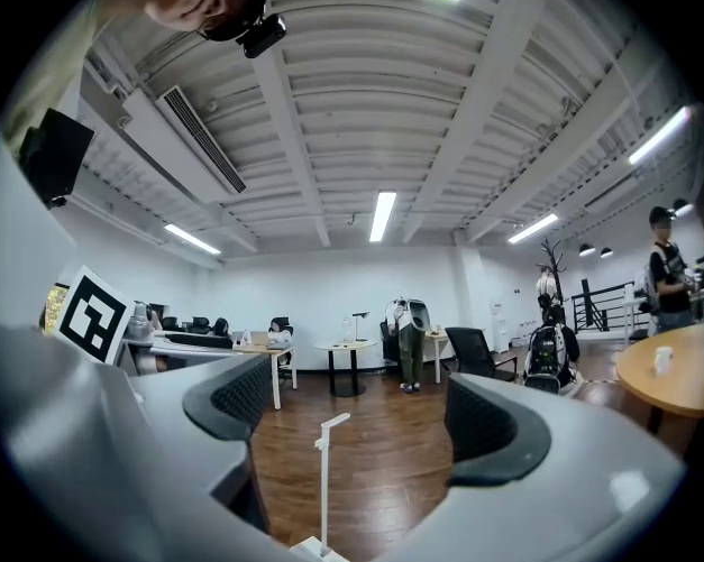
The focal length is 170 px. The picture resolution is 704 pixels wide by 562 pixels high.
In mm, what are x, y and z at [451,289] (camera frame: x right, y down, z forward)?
(2170, 201, 3368)

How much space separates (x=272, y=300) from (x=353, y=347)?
208.9cm

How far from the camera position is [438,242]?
3.55 metres

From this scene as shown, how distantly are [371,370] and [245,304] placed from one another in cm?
292.8

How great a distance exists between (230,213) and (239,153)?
1.35m

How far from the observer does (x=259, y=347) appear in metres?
2.05

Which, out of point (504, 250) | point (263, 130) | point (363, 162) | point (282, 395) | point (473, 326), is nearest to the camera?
point (263, 130)

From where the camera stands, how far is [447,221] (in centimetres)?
319.1

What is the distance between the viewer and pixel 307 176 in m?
1.65

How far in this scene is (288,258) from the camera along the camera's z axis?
3460 millimetres

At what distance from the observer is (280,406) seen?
1690 mm

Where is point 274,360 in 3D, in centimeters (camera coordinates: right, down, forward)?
(-90.8, 93.8, 179.0)

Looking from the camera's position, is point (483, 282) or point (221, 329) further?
point (483, 282)

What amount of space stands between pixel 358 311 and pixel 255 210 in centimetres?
261.0

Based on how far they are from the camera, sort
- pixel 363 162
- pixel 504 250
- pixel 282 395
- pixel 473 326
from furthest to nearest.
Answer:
pixel 504 250 > pixel 473 326 > pixel 282 395 > pixel 363 162

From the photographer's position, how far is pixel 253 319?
321.8 centimetres

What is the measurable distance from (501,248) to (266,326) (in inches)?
233.43

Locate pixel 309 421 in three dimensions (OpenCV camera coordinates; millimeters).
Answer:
(-450, 1481, 1468)

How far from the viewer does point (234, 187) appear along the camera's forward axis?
62.96 inches

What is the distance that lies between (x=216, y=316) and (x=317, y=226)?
3103mm

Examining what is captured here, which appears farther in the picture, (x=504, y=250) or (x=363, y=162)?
(x=504, y=250)

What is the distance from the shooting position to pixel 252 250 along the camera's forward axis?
3.34m

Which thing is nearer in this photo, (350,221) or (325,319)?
(350,221)
